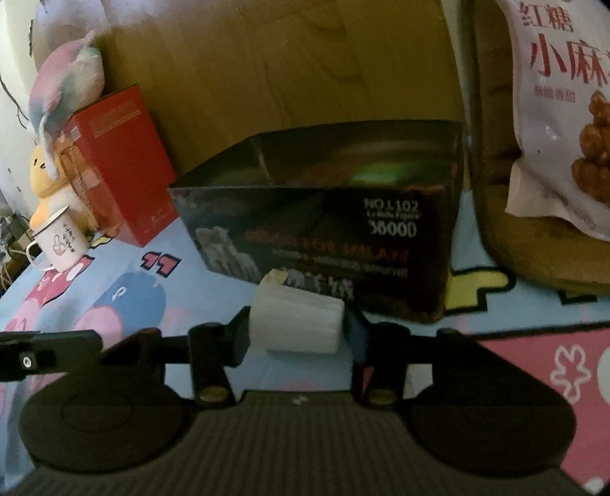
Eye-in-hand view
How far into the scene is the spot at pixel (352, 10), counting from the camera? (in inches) around 7.1 inches
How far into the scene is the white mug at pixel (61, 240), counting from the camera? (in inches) around 13.5 inches
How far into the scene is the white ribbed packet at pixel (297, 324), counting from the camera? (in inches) around 4.7 inches
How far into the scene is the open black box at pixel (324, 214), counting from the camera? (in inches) around 5.3 inches
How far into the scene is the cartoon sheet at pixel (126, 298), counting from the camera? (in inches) around 9.8 inches
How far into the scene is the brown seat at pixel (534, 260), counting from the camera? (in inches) around 5.5 inches
